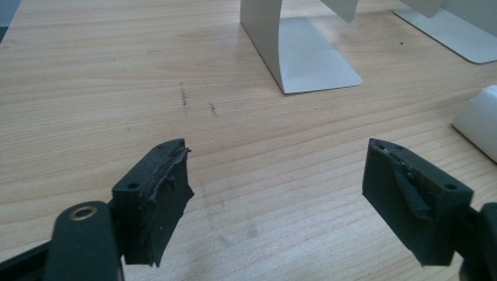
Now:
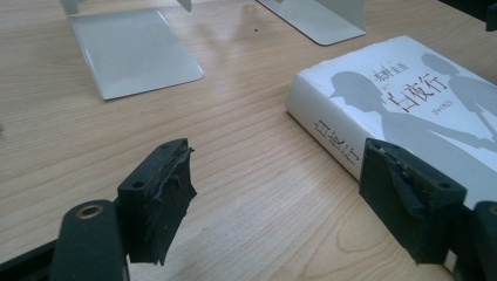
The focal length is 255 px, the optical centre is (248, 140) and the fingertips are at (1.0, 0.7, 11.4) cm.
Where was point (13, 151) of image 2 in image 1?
[226, 126]
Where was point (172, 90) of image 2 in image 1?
[337, 92]
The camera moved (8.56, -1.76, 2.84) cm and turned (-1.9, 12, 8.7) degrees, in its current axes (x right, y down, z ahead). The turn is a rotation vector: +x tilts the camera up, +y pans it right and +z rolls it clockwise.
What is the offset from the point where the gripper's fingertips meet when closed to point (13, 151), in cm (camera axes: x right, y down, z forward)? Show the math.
In image 1: (226, 126)
Lens distortion: small
With the camera's turn undone = (226, 126) rotated by (1.9, -12, -8.7) degrees = (168, 125)
Shift in x = 168 - 13 = 155 px
Pixels from centre = 168 - 248 = -80 px
Depth = (focal length · move right - pixels from centre · move ahead) / shift = (255 · 8.56 - (-80) · 2.84) / 155 = (2182.8 - (-227.2)) / 155 = 2410 / 155 = 15.5 cm
Right of the camera = (x - centre x) · depth / focal length = (13 - 248) · 15.5 / 255 = -14.3 cm
Down from the camera = (y - centre y) · depth / focal length = (151 - 140) · 15.5 / 255 = 0.7 cm
From the fingertips = (right, down, depth) - fingertips = (-14.3, 0.7, 15.5) - (1.0, 0.7, 11.4) = (-15.3, 0.0, 4.1) cm
Between the fingers? no
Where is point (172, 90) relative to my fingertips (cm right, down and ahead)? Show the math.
In image 1: (337, 92)
Lens distortion: small
With the camera's turn undone = (337, 92) rotated by (1.9, -12, -8.7) degrees = (273, 77)
Shift in x = 273 - 172 = 101 px
Pixels from centre = 273 - 248 = 25 px
Depth = (focal length · move right - pixels from centre · move ahead) / shift = (255 · 8.56 - 25 · 2.84) / 101 = (2182.8 - 71) / 101 = 2111.8 / 101 = 20.9 cm
Right of the camera = (x - centre x) · depth / focal length = (172 - 248) · 20.9 / 255 = -6.2 cm
Down from the camera = (y - centre y) · depth / focal length = (90 - 140) · 20.9 / 255 = -4.1 cm
From the fingertips = (right, down, depth) - fingertips = (-6.2, -4.1, 20.9) - (1.0, 0.7, 11.4) = (-7.2, -4.8, 9.5) cm
Between the fingers? no
